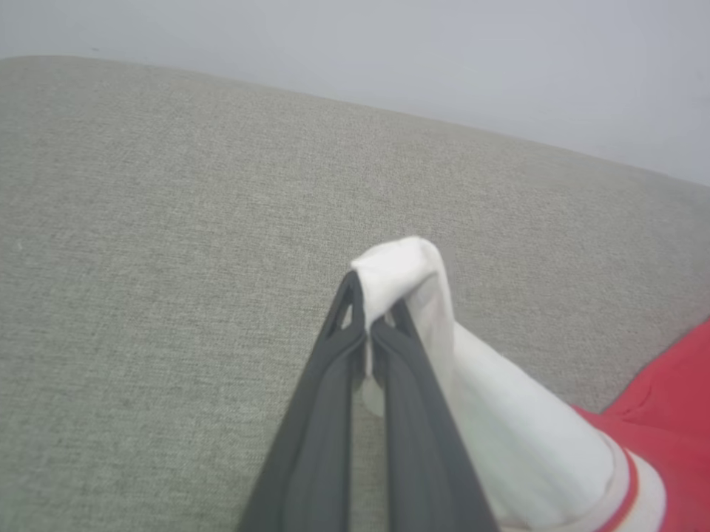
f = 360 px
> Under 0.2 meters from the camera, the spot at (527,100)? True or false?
false
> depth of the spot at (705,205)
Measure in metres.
approx. 0.370 meters
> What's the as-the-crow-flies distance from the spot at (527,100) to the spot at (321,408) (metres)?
approx. 0.601 meters
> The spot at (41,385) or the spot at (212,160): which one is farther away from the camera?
the spot at (212,160)
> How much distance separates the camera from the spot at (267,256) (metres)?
approx. 0.209 meters
